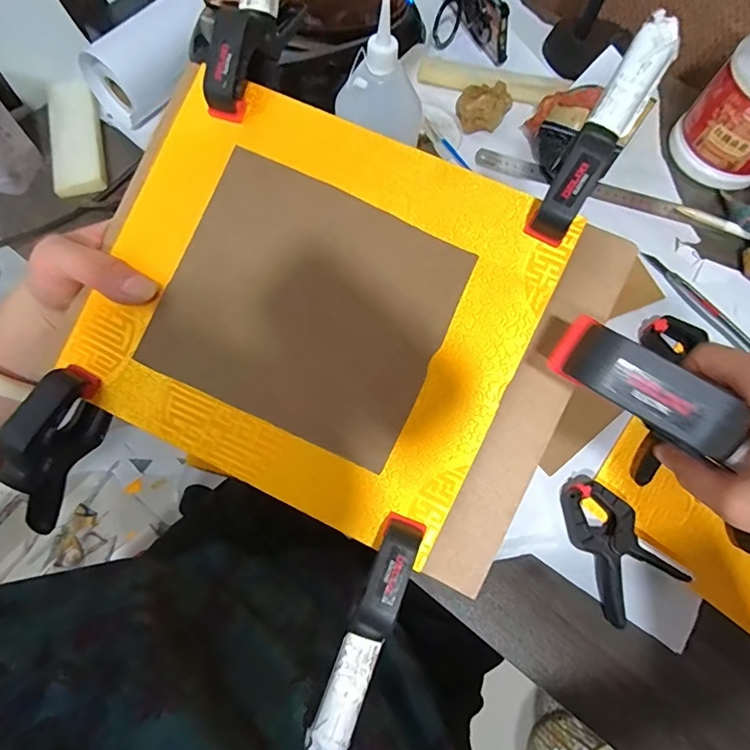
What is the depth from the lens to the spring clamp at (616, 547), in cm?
38.0
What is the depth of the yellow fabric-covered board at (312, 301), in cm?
25.4
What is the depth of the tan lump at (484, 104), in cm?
53.4
